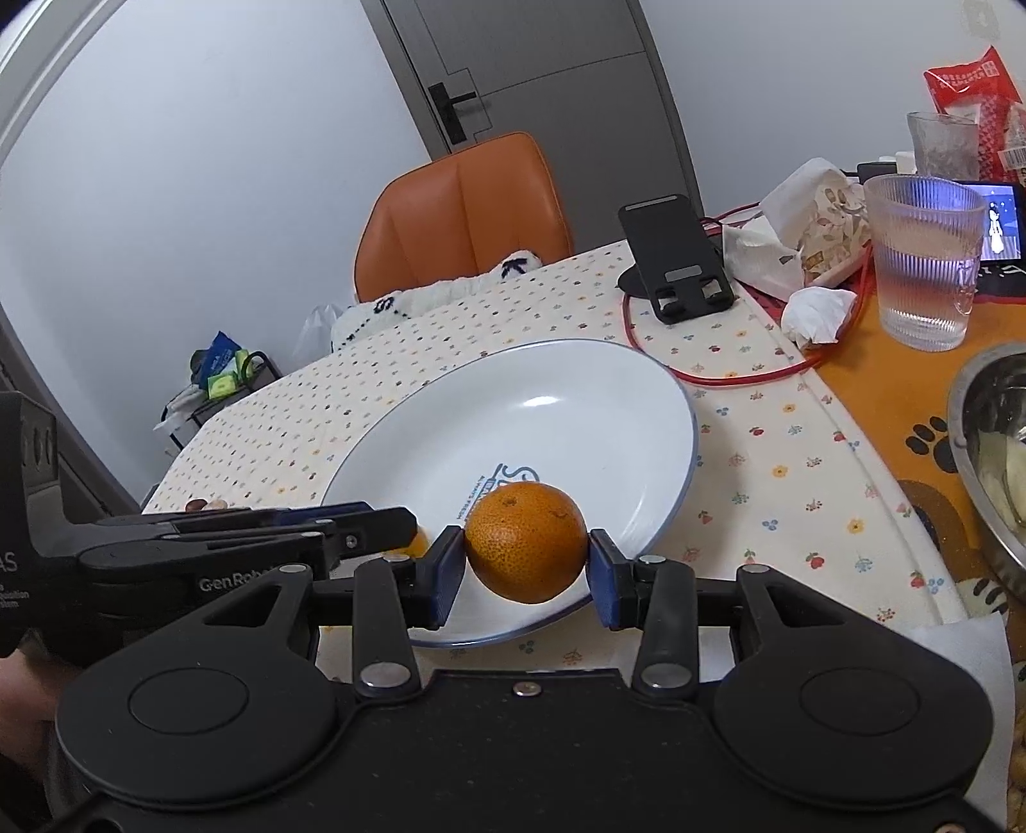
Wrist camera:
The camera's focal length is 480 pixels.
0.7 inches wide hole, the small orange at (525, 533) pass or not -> No
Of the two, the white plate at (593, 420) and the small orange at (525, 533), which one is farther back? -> That's the white plate.
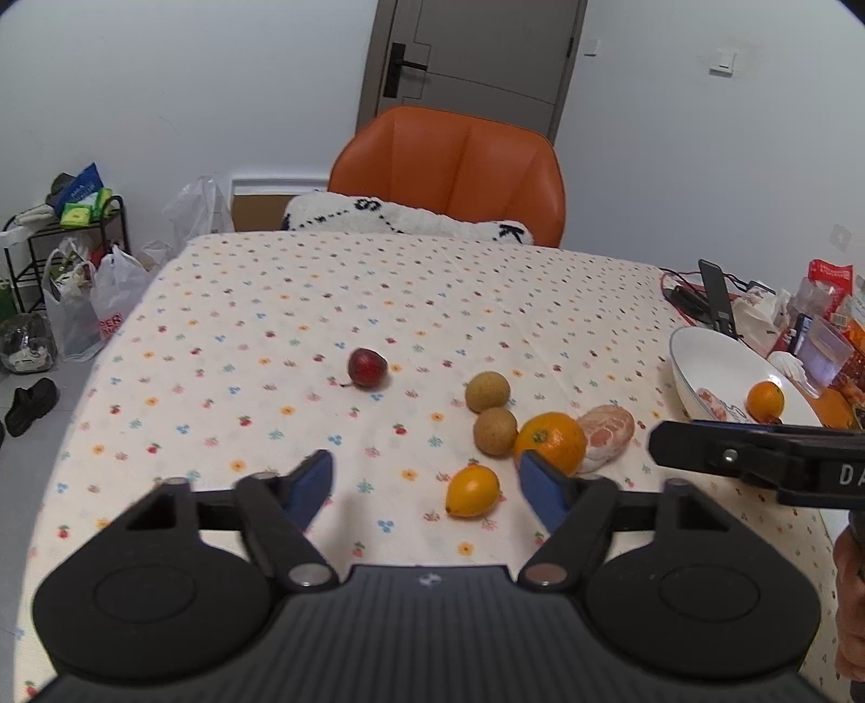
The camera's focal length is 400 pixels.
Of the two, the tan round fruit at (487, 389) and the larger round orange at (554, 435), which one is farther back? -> That's the tan round fruit.
